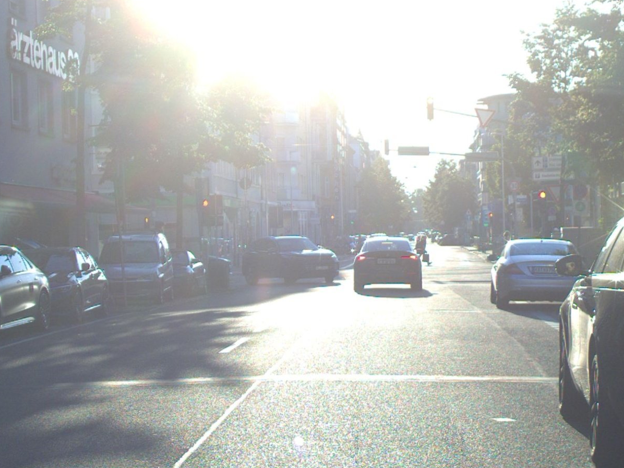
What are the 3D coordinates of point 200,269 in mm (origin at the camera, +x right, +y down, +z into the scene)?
(-3002, 955, 48209)

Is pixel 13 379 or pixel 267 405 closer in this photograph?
pixel 267 405

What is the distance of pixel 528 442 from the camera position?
503 inches

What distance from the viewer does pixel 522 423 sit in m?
14.0

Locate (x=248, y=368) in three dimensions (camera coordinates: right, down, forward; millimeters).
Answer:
(-706, 1471, 19678)

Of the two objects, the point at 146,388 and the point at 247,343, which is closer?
the point at 146,388

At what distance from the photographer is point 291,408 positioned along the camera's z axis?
49.8 ft

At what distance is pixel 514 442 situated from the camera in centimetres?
1287

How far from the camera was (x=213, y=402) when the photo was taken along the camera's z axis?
1567cm

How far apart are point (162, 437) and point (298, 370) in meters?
5.91

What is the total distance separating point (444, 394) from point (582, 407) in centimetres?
251

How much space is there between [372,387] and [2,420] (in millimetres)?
3785

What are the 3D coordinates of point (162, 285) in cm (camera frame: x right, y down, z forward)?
(-353, 121, 4212)

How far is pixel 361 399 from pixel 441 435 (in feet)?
8.76

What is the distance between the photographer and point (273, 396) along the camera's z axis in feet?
52.5

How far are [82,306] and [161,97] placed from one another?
8.24 m

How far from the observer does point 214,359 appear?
2112 centimetres

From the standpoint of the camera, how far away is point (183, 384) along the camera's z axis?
58.9 ft

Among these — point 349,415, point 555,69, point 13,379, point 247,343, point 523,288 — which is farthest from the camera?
point 555,69

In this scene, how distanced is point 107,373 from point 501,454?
8230mm

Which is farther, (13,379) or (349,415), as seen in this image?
(13,379)

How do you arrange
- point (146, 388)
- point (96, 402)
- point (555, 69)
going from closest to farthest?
1. point (96, 402)
2. point (146, 388)
3. point (555, 69)

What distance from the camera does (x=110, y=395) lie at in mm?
16928
